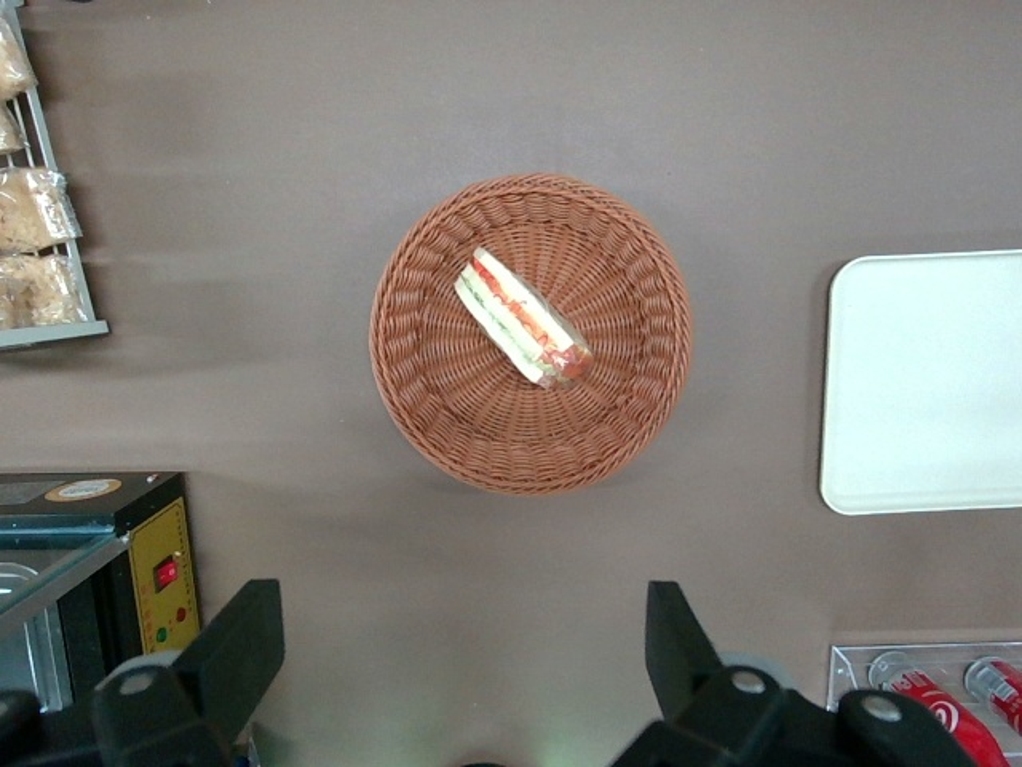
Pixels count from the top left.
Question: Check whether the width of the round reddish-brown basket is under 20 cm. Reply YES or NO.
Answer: NO

